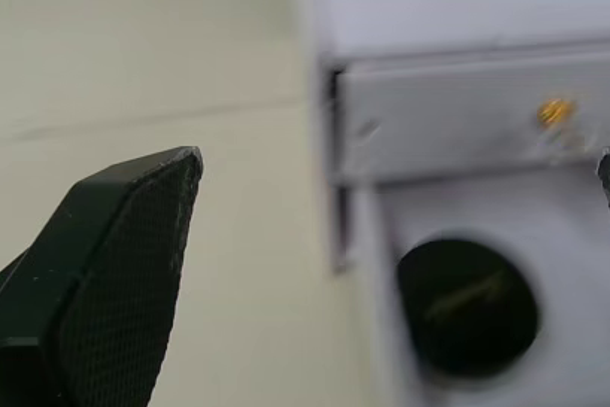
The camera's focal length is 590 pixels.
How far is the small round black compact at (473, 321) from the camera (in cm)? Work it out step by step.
True size ≈ 5.0 cm
Opposite edges: (453, 237), (488, 378)
Size in pixels = √((488 - 453)² + (378 - 237)²) = 145 px
Depth = focal length · true size / size in pixels = 590 · 5.0 / 145 = 20.3 cm
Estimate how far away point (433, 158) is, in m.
0.214
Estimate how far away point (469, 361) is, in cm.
19.2
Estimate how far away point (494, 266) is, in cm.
21.3
